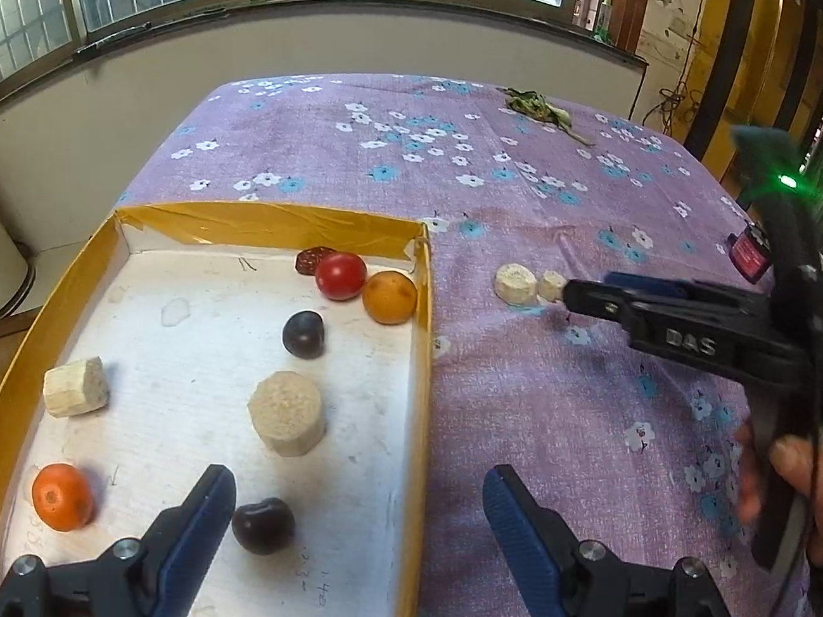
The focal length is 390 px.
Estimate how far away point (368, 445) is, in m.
0.194
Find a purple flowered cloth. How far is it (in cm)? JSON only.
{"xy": [618, 438], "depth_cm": 19.3}
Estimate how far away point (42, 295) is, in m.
1.297
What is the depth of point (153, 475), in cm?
17.8
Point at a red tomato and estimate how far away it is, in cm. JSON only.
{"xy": [340, 275], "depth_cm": 22.6}
